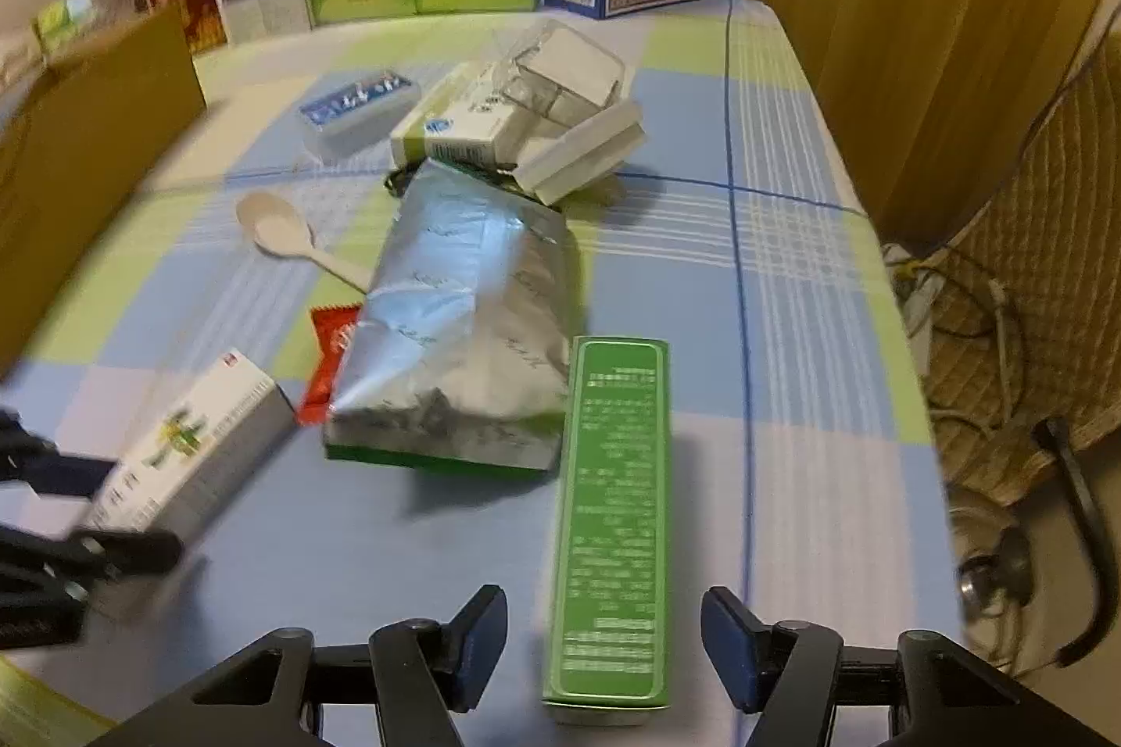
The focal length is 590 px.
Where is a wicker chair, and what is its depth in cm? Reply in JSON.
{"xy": [1075, 230], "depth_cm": 49.2}
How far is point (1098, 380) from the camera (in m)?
0.459
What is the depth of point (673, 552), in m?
0.210
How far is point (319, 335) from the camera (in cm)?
23.9
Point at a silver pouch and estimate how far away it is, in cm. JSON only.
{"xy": [460, 331], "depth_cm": 19.6}
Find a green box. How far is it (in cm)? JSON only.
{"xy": [615, 511], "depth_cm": 15.0}
